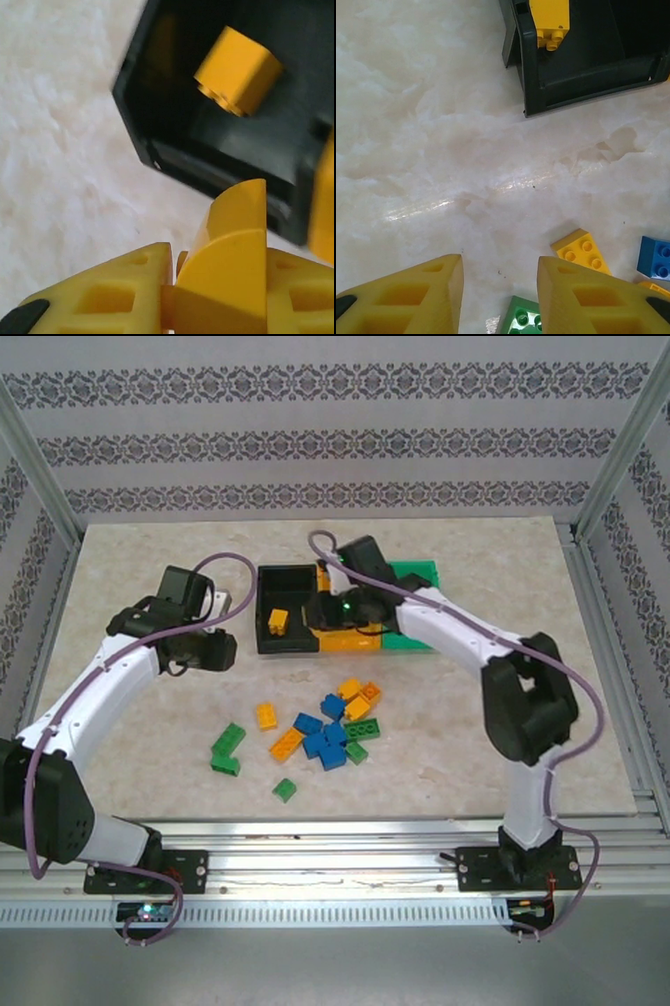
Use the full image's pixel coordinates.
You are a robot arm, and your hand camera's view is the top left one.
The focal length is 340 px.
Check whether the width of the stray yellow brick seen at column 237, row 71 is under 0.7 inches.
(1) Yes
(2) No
2
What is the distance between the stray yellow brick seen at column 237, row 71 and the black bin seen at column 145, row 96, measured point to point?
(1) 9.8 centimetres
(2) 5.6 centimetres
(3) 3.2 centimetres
2
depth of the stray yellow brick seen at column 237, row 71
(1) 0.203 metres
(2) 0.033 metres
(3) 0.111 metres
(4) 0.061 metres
1
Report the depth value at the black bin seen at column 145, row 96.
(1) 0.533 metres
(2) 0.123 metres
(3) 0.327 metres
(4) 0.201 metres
4
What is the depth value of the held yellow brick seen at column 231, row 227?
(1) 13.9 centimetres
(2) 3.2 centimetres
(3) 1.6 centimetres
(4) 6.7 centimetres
4
